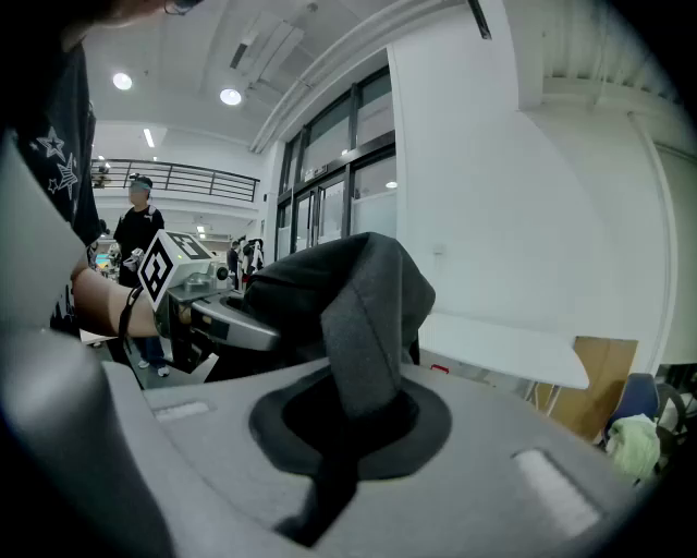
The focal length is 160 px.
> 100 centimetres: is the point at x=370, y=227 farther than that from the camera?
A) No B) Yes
B
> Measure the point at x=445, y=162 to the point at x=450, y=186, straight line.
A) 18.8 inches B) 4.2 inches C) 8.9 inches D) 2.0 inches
C
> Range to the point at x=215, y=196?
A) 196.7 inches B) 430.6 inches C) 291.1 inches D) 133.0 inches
D
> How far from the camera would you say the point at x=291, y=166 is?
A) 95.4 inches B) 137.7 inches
B
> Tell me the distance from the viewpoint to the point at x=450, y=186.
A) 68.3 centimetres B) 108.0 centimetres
B
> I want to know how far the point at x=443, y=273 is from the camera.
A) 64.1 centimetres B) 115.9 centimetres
B
